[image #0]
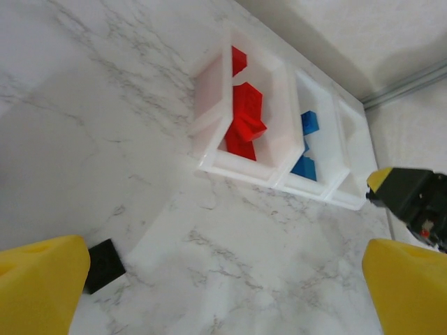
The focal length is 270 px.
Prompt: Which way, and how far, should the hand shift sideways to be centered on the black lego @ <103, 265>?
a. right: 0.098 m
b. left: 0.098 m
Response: b

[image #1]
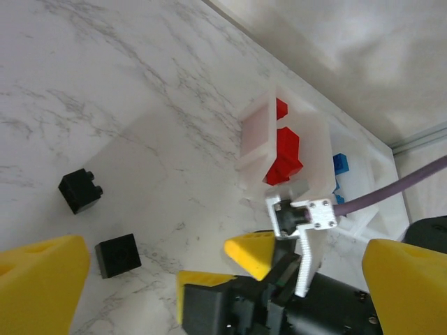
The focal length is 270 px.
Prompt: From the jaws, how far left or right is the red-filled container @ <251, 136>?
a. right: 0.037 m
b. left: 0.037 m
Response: a

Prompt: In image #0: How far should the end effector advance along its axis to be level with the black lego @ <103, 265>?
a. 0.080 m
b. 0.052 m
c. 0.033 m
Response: a

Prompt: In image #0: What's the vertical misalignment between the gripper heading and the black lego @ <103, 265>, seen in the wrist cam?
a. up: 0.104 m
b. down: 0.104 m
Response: b

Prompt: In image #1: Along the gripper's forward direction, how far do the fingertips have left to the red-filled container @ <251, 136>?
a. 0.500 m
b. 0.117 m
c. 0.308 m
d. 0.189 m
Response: c

